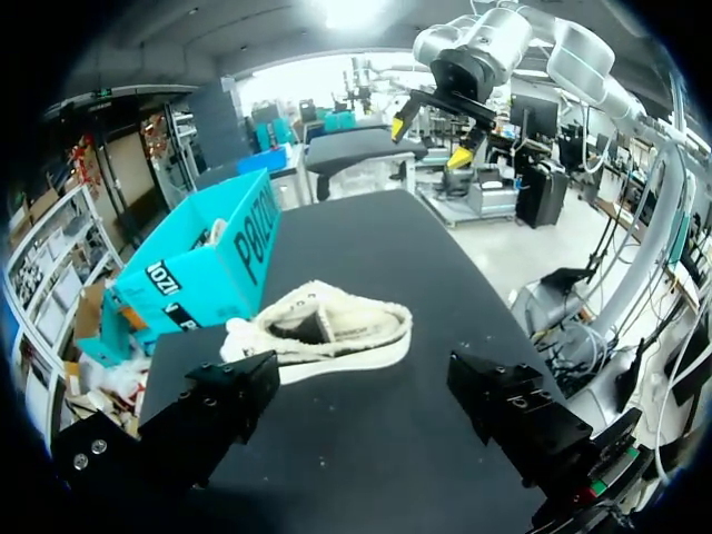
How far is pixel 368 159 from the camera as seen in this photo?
46.45 inches

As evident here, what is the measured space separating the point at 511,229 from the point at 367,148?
1.422 meters

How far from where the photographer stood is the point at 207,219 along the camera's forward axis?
61.2 cm

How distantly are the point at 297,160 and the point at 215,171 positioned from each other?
0.549 metres

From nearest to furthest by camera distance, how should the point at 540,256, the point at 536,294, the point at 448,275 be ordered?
the point at 448,275, the point at 536,294, the point at 540,256

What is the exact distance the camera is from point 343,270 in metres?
0.445

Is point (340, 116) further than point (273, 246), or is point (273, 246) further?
point (340, 116)

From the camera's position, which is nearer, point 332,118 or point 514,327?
point 514,327

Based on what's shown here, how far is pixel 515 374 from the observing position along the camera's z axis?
6.5 cm

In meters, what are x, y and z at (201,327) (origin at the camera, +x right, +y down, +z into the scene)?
(-0.310, 0.104, 0.368)

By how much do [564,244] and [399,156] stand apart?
1.720 metres

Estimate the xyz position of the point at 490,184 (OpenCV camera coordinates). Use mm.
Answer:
(1077, -759, 1683)

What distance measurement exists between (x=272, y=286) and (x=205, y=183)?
48.89 inches

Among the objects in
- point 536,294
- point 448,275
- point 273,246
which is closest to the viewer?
point 448,275

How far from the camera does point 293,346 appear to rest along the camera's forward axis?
23.0 centimetres

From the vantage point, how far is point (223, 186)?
22.11 inches

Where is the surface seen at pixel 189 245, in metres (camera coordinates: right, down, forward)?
(-0.494, -0.081, 0.535)

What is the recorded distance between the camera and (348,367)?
291 millimetres

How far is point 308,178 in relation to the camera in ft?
4.296

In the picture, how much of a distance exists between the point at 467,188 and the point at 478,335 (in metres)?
2.245

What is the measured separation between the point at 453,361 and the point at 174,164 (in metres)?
4.133

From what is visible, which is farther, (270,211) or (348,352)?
(270,211)

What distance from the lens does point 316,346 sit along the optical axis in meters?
0.227
